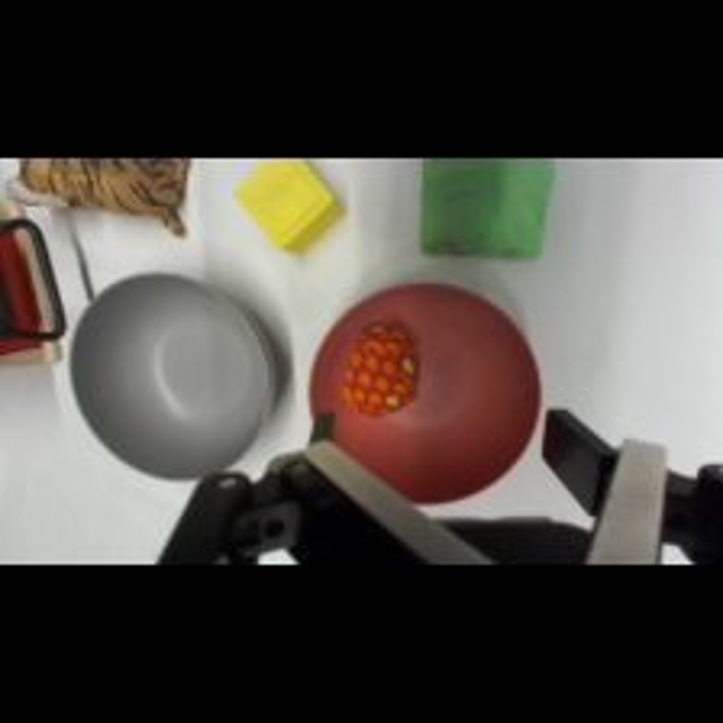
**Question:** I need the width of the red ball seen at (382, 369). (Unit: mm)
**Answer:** 57mm.

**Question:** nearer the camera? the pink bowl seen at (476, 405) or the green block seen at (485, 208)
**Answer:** The green block.

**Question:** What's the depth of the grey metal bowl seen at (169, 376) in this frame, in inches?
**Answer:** 14.8in.

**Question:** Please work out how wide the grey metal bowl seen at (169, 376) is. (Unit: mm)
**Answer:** 169mm.

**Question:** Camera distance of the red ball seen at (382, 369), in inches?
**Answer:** 12.1in.

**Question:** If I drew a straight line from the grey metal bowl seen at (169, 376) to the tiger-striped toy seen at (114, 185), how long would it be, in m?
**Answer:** 0.168m.

